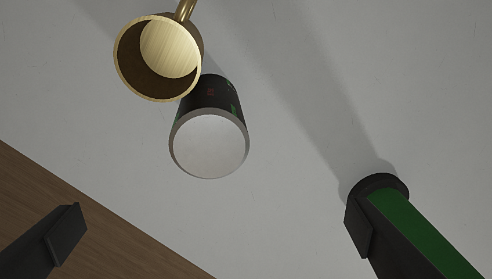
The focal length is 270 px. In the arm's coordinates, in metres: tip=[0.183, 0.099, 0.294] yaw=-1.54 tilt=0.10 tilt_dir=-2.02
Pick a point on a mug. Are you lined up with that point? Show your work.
Mug: at (160, 54)
Where the gripper would land: (213, 68)
Gap right in the picture ≈ -0.055 m
Gap up in the picture ≈ 0.018 m
Picture right, in the arm's axes = (cos(yaw), sin(yaw)) = (cos(-1.54), sin(-1.54)) = (0.031, -1.000)
Picture up, in the arm's axes = (-sin(yaw), cos(yaw)) = (1.000, 0.031)
Move = gap right × picture right + gap up × picture up = -0.055 × (0.031, -1.000) + 0.018 × (1.000, 0.031) = (0.016, 0.056) m
Goal = tip + move = (0.183, 0.099) + (0.016, 0.056) = (0.199, 0.155) m
Distance to move = √(0.016² + 0.056²) = 0.058 m
Lined up (within 0.02 m)? 0.058 ≥ 0.02, so no
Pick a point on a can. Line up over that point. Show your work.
Can: at (209, 130)
Where the gripper would land: (213, 68)
Gap right in the picture ≈ -0.005 m
Gap up in the picture ≈ -0.022 m
Picture right, in the arm's axes = (cos(yaw), sin(yaw)) = (cos(-1.54), sin(-1.54)) = (0.031, -1.000)
Picture up, in the arm's axes = (-sin(yaw), cos(yaw)) = (1.000, 0.031)
Move = gap right × picture right + gap up × picture up = -0.005 × (0.031, -1.000) + (-0.022) × (1.000, 0.031) = (-0.022, 0.004) m
Goal = tip + move = (0.183, 0.099) + (-0.022, 0.004) = (0.161, 0.103) m
Distance to move = √((-0.022)² + 0.004²) = 0.022 m
Lined up to begin with (within 0.02 m)? 0.022 ≥ 0.02, so no
